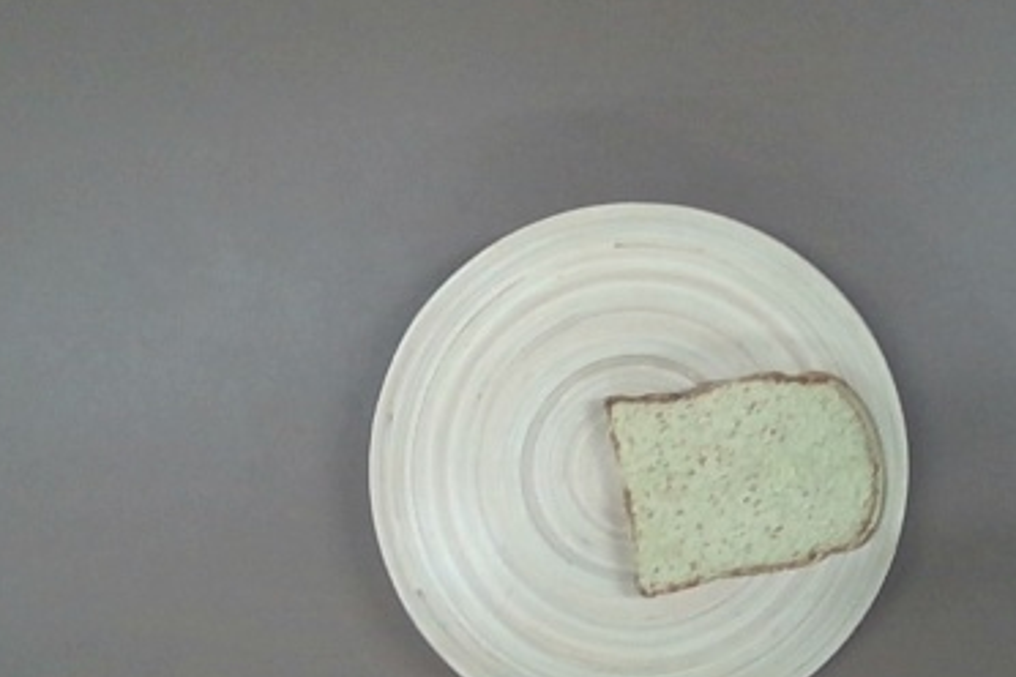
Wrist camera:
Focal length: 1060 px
i wonder if the toast at (x=746, y=484) is wider than 7 cm
Reply YES or NO. Answer: YES
Tell me the distance from the viewpoint to the plate at (x=495, y=500). (in centimetres) Just the number. Answer: 62.2
